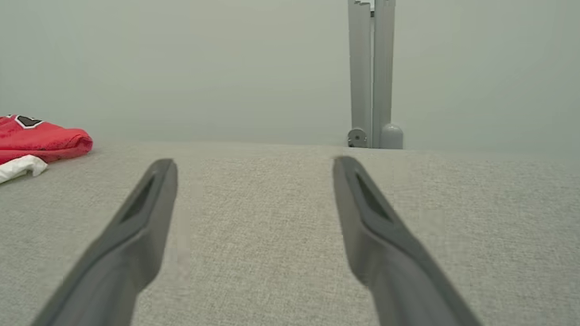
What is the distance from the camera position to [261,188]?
0.379 metres

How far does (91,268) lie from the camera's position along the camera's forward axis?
7.0 cm

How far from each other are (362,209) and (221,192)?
0.297 meters

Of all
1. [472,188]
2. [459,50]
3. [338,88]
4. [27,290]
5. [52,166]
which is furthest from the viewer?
[338,88]

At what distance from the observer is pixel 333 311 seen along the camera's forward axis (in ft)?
0.832

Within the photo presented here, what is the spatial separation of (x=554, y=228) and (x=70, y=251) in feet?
1.241

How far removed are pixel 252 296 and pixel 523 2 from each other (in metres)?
0.613

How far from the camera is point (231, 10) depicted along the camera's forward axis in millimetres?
707

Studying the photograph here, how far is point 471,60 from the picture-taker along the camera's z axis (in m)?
0.675

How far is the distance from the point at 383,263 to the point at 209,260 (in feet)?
0.767

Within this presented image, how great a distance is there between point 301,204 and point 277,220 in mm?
29

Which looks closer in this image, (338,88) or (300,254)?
(300,254)

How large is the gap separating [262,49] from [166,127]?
11.98 inches

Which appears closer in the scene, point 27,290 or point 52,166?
point 27,290

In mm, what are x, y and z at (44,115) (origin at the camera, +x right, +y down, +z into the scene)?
(-639, -121, 939)

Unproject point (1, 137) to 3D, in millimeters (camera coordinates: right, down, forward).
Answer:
(-411, -35, 506)

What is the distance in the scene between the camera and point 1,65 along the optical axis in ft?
2.913

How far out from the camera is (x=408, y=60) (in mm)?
697

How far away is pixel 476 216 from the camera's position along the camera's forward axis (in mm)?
325

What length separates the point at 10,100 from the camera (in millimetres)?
941

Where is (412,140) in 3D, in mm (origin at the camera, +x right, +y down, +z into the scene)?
(228, -44, 772)

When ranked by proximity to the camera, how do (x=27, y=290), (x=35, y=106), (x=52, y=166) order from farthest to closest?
(x=35, y=106), (x=52, y=166), (x=27, y=290)

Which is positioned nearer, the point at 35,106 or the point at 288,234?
the point at 288,234
